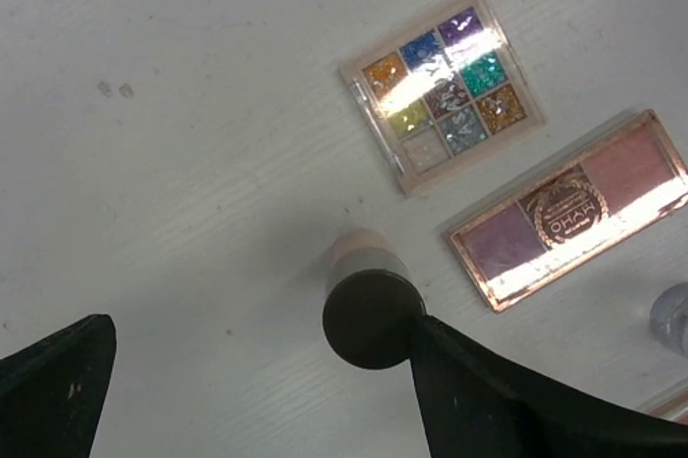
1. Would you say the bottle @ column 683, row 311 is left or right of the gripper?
right
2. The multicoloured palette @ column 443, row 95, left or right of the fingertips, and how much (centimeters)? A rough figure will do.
right: 8 centimeters
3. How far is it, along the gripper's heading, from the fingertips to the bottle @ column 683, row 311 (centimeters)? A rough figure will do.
around 5 centimeters
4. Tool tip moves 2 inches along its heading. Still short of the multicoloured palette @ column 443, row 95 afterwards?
yes
